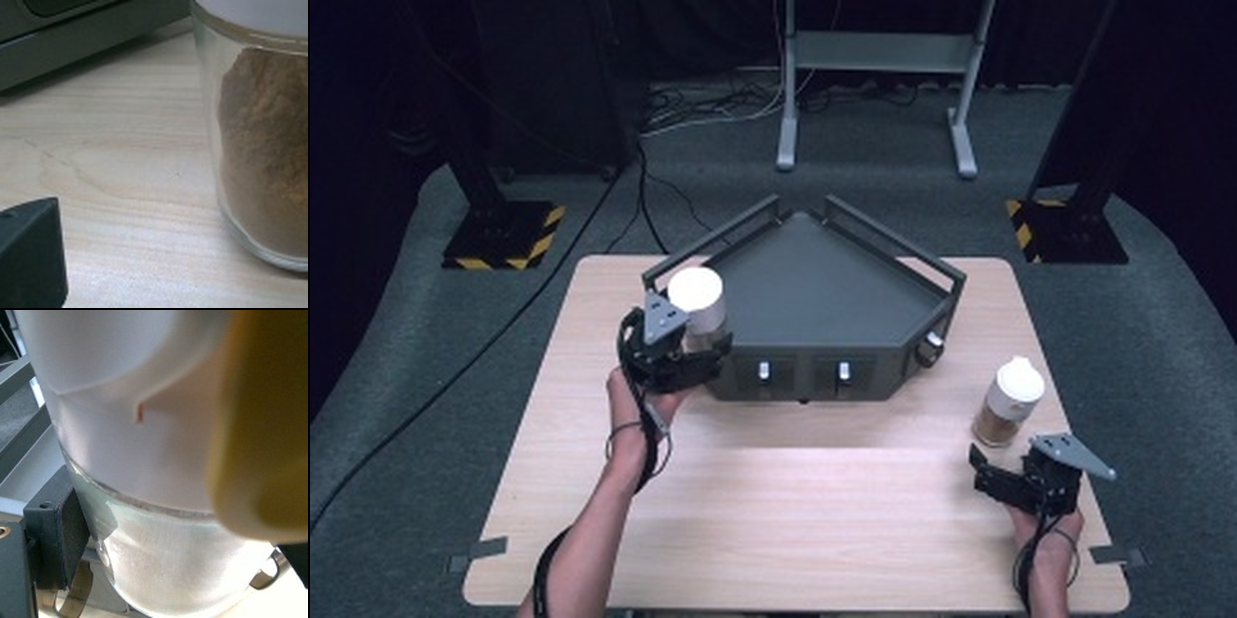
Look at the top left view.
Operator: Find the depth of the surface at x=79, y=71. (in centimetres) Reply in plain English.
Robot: In camera coordinates, the surface at x=79, y=71 has a depth of 28.1 cm.
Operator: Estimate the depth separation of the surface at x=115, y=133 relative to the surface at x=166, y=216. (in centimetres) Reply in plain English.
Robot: Seen from the camera, the surface at x=115, y=133 lies further off than the surface at x=166, y=216 by about 4.9 cm.
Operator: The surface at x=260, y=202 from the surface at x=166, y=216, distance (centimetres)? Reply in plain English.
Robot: The distance of the surface at x=260, y=202 from the surface at x=166, y=216 is about 5.9 cm.
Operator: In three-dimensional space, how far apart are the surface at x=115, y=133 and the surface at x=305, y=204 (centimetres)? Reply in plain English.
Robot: The surface at x=115, y=133 and the surface at x=305, y=204 are 12.7 cm apart.
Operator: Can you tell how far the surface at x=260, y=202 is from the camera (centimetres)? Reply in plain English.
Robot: The surface at x=260, y=202 lies at roughly 12.6 cm from the camera.
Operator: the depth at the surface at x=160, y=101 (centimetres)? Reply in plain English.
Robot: The surface at x=160, y=101 has a depth from the camera of 24.2 cm.
